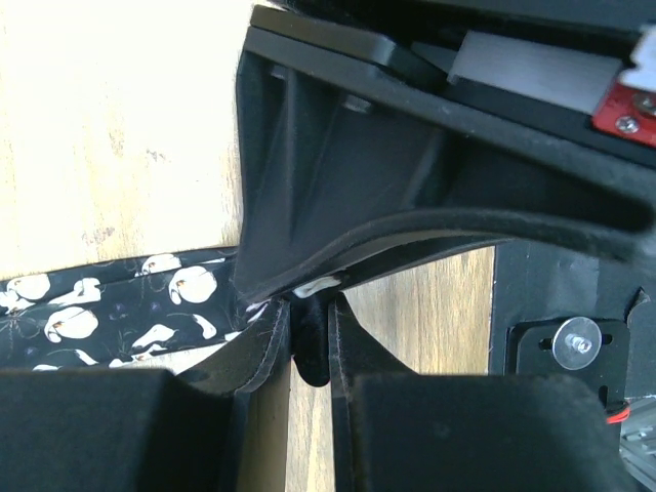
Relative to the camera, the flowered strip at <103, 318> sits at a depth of 17.0 centimeters.
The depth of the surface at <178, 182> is 17.7 centimeters.
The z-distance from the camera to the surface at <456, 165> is 7.1 centimeters.
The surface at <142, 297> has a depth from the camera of 17.3 centimeters.
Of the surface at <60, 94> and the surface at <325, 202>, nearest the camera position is the surface at <325, 202>.
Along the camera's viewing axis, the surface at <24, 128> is 16.3 centimeters out.
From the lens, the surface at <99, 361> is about 17.1 centimeters away.
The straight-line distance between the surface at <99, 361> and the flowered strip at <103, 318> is 1.9 centimeters.
